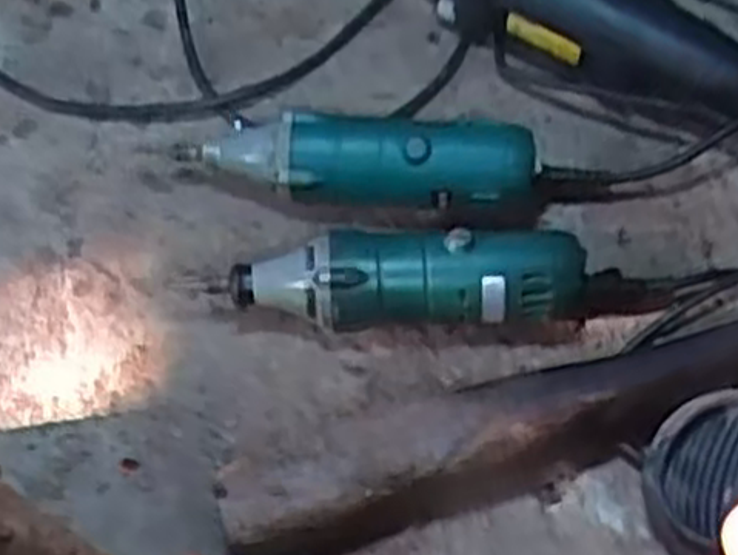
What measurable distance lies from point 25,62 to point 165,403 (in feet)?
0.782

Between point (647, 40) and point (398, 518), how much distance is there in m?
0.347

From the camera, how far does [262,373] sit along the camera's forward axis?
0.646 metres

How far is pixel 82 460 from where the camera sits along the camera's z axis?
0.627 meters

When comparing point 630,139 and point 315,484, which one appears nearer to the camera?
point 315,484

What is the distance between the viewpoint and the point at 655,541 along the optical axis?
602 millimetres

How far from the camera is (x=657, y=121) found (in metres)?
0.715

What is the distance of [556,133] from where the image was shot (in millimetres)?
741

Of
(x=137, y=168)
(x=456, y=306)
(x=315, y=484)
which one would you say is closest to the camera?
(x=315, y=484)

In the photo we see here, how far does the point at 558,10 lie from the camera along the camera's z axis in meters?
0.712

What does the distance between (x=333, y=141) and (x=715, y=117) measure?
0.763ft

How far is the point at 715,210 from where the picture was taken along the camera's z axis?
0.692m

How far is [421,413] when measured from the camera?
0.579m

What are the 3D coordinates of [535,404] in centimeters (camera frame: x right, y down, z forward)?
(8.7, 6.7, 58.0)

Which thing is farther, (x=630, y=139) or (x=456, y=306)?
(x=630, y=139)

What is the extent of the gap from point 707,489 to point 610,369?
0.271ft

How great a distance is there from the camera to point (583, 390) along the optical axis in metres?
0.586

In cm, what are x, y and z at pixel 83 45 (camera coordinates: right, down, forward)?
(-18.1, -14.7, 75.1)

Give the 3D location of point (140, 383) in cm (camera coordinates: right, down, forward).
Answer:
(-12.8, 6.1, 64.5)

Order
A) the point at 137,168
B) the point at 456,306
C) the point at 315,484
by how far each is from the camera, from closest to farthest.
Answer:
the point at 315,484
the point at 456,306
the point at 137,168

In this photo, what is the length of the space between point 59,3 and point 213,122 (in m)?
0.141

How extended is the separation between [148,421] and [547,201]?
0.270 m

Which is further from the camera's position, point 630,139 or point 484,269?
point 630,139
